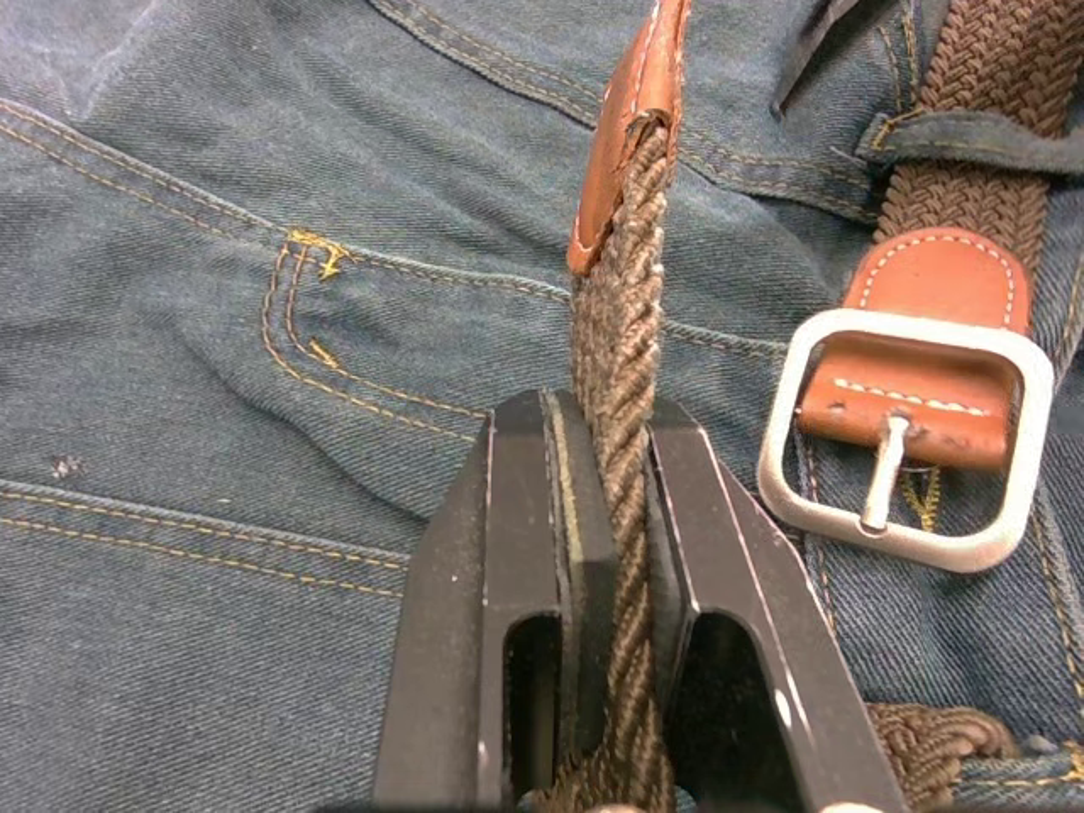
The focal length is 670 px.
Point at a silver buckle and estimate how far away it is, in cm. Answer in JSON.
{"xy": [966, 554], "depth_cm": 10.8}
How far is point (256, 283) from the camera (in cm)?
17.8
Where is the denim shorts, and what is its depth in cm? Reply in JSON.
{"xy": [288, 215], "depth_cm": 18.8}
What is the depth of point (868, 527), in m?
0.11
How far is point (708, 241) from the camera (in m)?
0.16
